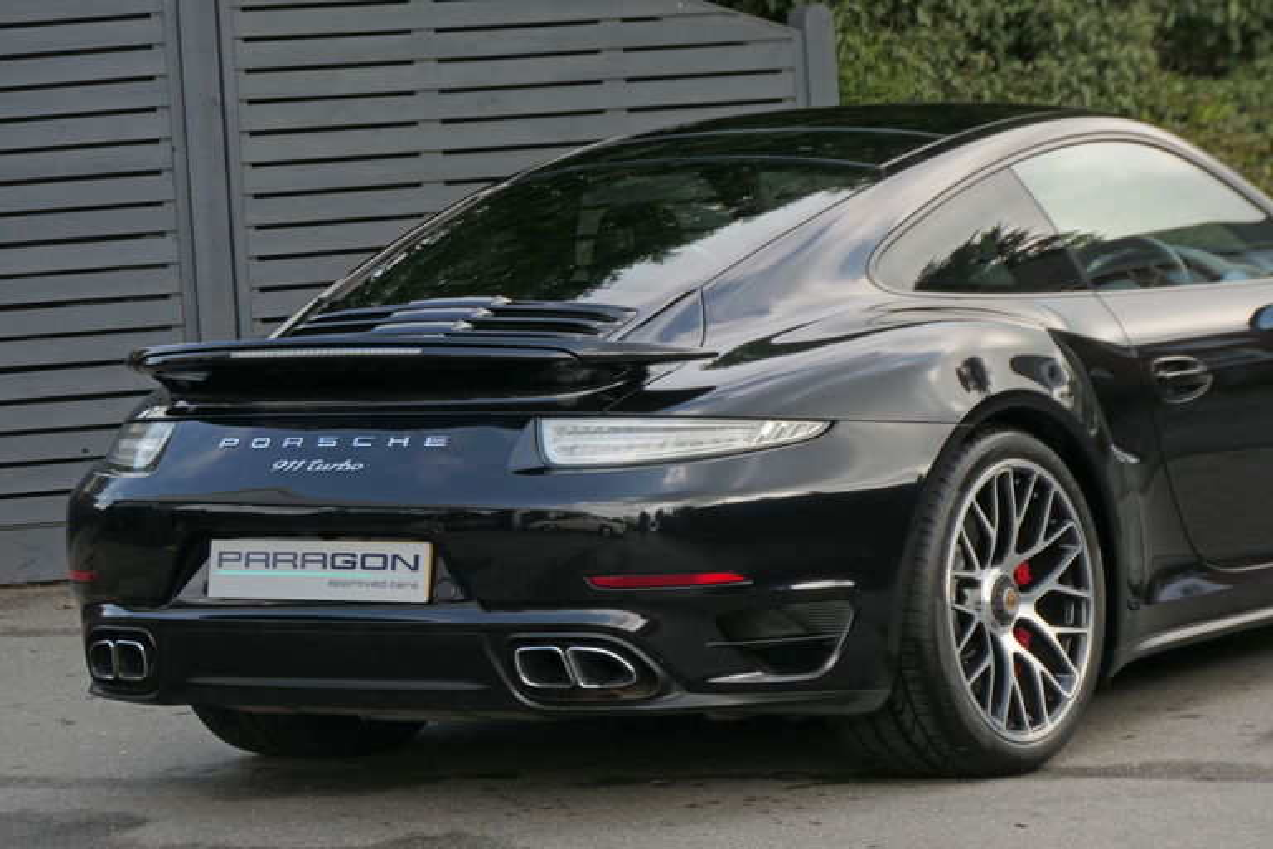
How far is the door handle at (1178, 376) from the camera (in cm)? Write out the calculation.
Endpoints: (1151, 376), (1213, 376)
Actual span: about 12.7 cm
Span in the image = 1213 - 1151 = 62 px
Focal length: about 5960 px
Depth = focal length * actual span / span in the image = 5960 * 12.7 / 62 = 1220.8 cm
